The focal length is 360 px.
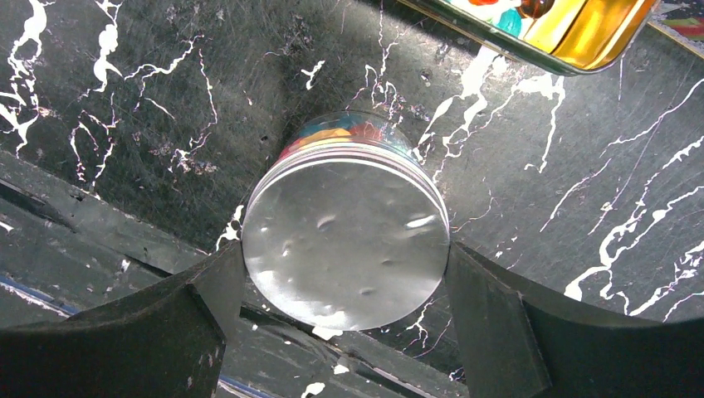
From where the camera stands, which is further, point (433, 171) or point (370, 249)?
point (433, 171)

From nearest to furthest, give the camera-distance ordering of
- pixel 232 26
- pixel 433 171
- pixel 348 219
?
pixel 348 219
pixel 232 26
pixel 433 171

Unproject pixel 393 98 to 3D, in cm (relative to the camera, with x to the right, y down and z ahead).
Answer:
(2.1, -5.4, 18.4)

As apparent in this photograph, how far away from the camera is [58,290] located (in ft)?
0.812

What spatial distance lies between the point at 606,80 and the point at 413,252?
13.6cm

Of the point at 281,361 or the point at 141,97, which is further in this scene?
the point at 281,361

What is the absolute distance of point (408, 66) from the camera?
0.178 metres

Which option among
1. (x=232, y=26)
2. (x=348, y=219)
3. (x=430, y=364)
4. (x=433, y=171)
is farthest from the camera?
(x=430, y=364)

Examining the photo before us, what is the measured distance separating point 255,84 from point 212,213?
0.082m

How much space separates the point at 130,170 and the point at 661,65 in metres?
0.285

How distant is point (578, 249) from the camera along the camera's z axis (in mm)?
221

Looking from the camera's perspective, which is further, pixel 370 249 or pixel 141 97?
pixel 141 97

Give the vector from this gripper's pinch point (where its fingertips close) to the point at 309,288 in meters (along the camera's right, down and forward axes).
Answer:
(-0.016, 0.017, 0.002)

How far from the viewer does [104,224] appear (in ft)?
0.749

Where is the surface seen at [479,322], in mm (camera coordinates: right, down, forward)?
(38, 36, 109)

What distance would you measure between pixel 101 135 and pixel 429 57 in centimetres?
18.1

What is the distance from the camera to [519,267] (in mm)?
228

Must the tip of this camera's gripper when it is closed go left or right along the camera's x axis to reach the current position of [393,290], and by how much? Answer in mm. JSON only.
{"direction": "right", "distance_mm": 19}

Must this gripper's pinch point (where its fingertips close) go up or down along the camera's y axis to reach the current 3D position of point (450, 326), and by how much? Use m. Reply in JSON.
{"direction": "down", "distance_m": 0.067}

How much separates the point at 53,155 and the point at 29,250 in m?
0.079

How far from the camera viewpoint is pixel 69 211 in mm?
225

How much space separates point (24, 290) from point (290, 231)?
233 mm

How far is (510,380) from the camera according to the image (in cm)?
8.9

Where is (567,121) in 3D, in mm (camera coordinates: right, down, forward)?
(113, -43, 187)

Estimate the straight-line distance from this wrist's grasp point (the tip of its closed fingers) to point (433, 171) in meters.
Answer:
0.079

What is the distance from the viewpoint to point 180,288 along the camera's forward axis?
9.3 cm

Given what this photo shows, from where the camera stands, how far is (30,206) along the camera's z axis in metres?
0.224
